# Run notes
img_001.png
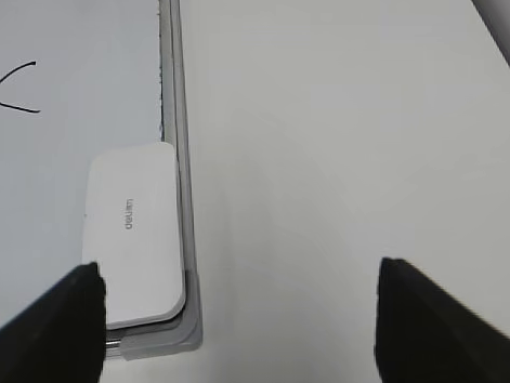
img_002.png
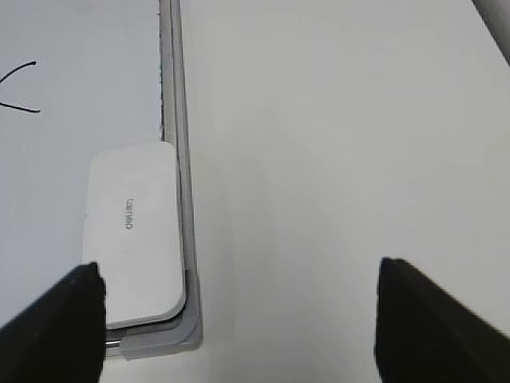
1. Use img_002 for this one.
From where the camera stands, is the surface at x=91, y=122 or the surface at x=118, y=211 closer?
the surface at x=118, y=211
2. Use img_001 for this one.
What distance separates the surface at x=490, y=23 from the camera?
20.0 inches
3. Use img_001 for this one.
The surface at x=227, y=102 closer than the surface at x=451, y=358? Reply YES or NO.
NO
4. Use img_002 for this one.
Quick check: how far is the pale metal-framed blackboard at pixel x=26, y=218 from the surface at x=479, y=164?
13.1 inches
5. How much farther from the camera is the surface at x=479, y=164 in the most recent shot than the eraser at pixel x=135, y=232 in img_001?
2.8 inches
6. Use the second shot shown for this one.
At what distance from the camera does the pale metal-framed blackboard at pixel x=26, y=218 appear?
14.8 inches
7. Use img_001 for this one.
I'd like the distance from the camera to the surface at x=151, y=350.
12.5 inches
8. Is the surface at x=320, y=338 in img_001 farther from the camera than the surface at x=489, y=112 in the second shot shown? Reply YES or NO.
NO
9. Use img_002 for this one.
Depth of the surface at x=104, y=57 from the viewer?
18.6 inches
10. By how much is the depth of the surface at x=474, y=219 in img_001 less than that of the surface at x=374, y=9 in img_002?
5.3 inches
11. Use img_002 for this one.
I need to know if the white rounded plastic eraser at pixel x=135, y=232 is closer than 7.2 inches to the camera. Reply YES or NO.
NO
